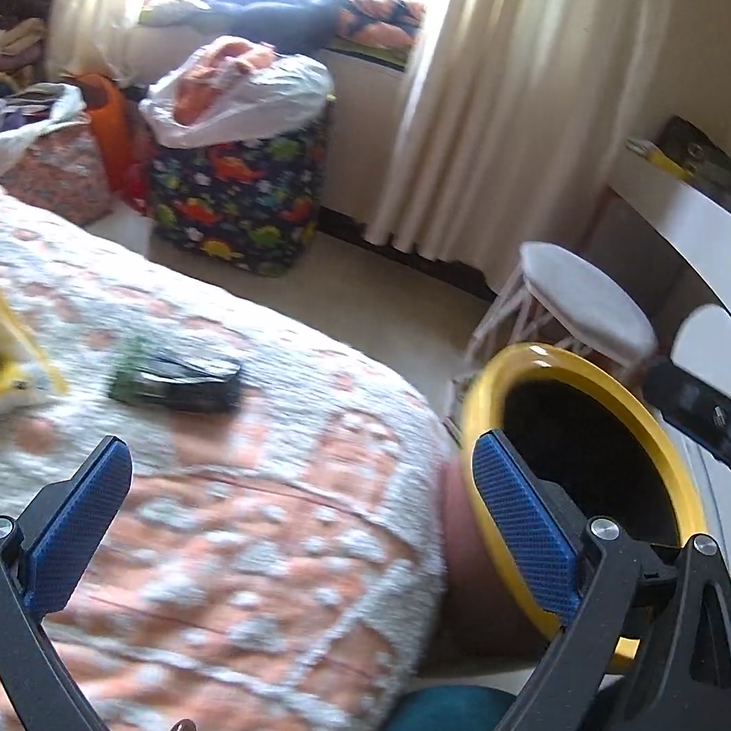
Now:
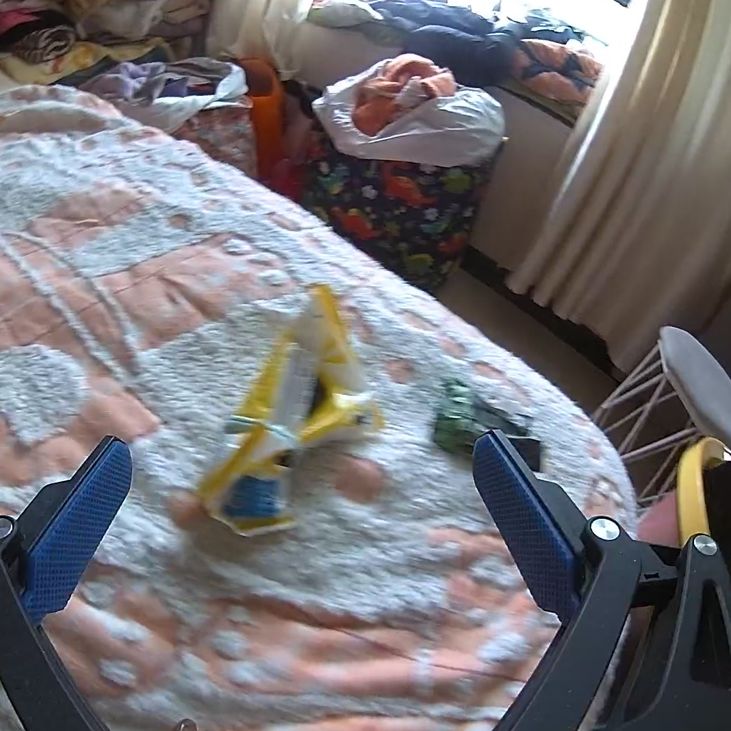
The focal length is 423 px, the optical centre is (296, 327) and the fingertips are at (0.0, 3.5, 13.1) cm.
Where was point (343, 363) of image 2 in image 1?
[13, 343]
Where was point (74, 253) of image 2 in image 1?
out of view
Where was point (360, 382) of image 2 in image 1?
[27, 354]
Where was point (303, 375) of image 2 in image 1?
out of view
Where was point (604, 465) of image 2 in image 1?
[358, 396]
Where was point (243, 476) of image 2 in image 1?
out of view
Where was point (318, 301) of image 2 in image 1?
out of view
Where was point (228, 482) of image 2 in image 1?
out of view
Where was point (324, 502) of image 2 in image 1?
[6, 455]
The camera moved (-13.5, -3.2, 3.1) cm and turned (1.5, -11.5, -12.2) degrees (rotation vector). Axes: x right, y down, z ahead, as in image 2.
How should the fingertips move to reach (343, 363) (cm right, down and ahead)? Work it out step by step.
Same point in image 1: (13, 343)
Lens distortion: too large to triangulate
Depth ≈ 19.1 cm
Right of the camera = (x − centre x) × depth ÷ focal length = (343 − 296) × 19.1 ÷ 423 = 2.1 cm
Down from the camera = (y − centre y) × depth ÷ focal length = (363 − 327) × 19.1 ÷ 423 = 1.6 cm
Offset = (right, down, depth) − fingertips = (2.1, 1.6, 19.1) − (0.0, 3.5, 13.1) = (2.1, -1.9, 6.0) cm
Between the fingers? no
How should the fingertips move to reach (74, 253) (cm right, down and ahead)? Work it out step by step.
Same point in image 1: out of view, so can't triangulate
Depth ≈ 23.4 cm
Right of the camera ≈ -13.8 cm
Down from the camera ≈ -4.6 cm
Offset = (right, down, depth) − fingertips = (-13.8, -4.6, 23.4) − (0.0, 3.5, 13.1) = (-13.8, -8.1, 10.3) cm
Between the fingers? no
